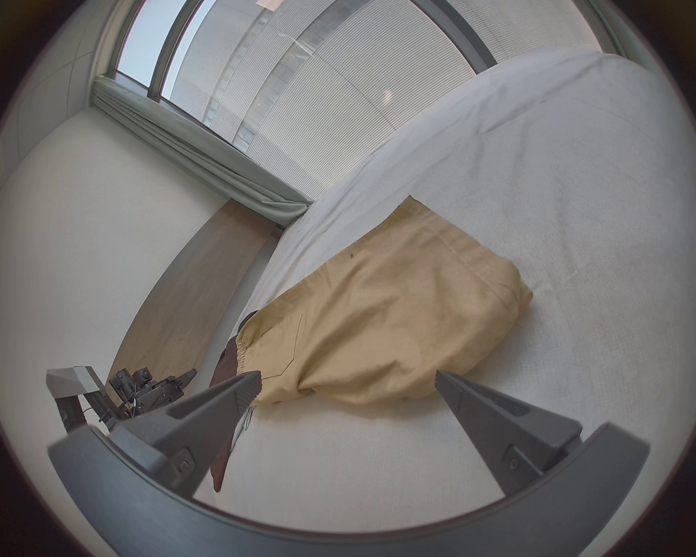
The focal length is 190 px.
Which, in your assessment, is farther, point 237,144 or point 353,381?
point 237,144

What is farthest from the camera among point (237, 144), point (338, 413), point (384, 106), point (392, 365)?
point (237, 144)

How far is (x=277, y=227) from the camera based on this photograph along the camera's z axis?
1.36 metres

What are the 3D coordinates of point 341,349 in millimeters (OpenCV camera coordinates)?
(-6, 76, 200)

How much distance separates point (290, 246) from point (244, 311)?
0.40 m

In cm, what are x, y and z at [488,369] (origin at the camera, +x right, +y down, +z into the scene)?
(10.1, 6.4, 10.6)

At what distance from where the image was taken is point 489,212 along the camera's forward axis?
16.9 centimetres

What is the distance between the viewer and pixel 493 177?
0.607 ft

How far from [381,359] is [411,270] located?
0.10m

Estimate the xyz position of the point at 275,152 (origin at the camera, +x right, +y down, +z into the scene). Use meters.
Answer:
(-0.475, -0.849, 1.065)

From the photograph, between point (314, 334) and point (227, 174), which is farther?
point (227, 174)

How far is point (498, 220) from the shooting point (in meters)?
0.16

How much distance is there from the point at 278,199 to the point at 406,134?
0.88 m

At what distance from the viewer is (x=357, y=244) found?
1.039 ft

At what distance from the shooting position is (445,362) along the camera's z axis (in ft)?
0.40

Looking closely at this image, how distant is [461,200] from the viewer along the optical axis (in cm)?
21.1

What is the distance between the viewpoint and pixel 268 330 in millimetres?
373

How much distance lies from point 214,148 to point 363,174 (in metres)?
0.99

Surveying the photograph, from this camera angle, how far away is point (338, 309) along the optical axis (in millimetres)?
257

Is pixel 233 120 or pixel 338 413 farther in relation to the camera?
pixel 233 120

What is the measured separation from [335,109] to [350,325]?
118.9 centimetres

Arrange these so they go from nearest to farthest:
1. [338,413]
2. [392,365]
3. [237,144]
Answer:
[392,365] < [338,413] < [237,144]

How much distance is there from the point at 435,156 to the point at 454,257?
0.980 feet
